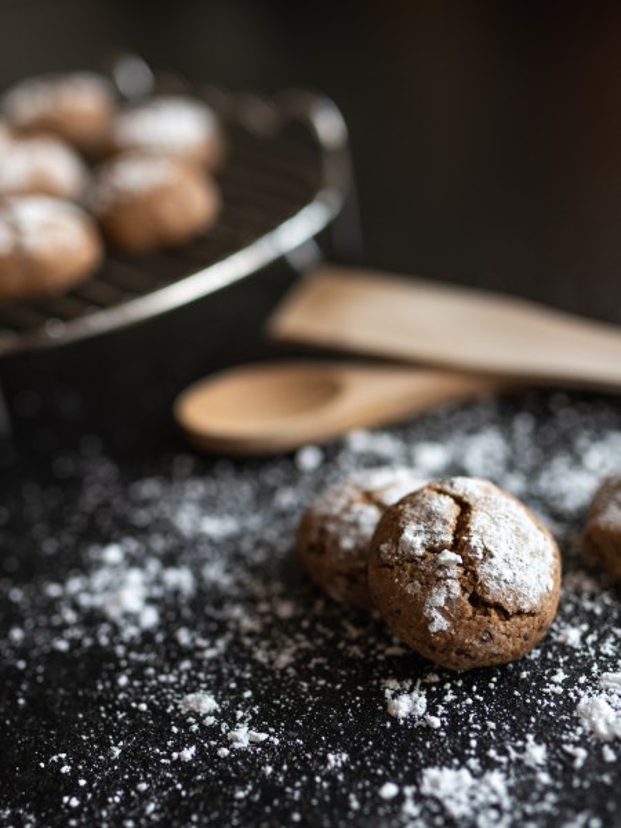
| depth reading for the cookie at 464,573 | 0.390 m. |
| point 547,283 vs point 434,522 nearer | Point 434,522. |
| camera range to point 344,505 | 0.430 m. |
| depth of point 500,703 | 0.390 m. |
| Distance (point 344,505, the cookie at 464,573) | 0.052 m. |
